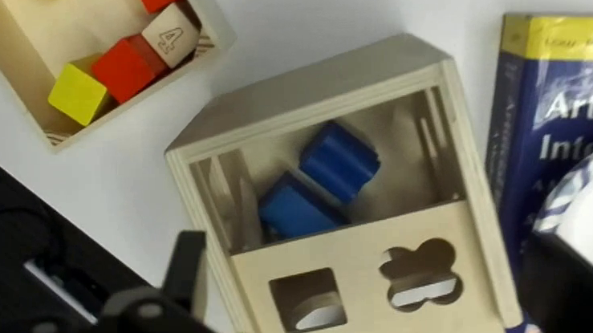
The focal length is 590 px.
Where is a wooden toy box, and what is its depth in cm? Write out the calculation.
Location: (422, 238)
Opposite edges: (217, 286), (489, 195)
Apparent span = √((489 − 217)² + (286 − 195)²) = 287 px
Physical span ≈ 14.2 cm
Depth = focal length × physical span / apparent span = 590 × 14.2 / 287 = 29.2 cm
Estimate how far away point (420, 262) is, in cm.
31.8
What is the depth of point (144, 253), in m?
0.466
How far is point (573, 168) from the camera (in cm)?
35.6
